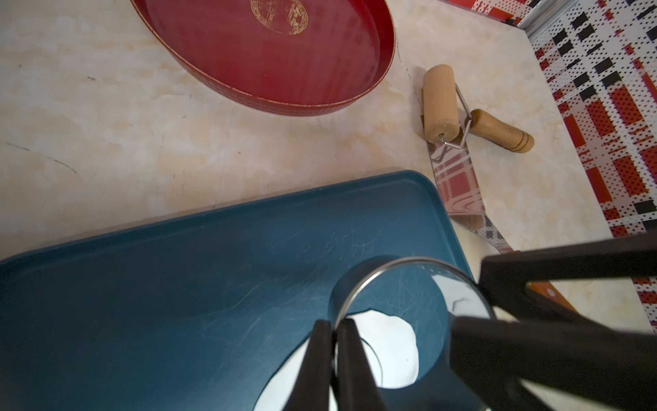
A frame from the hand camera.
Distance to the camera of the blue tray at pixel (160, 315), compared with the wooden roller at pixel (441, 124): closer.
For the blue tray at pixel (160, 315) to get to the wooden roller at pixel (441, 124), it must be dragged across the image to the right.
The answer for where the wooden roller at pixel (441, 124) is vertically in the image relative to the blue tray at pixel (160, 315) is up.
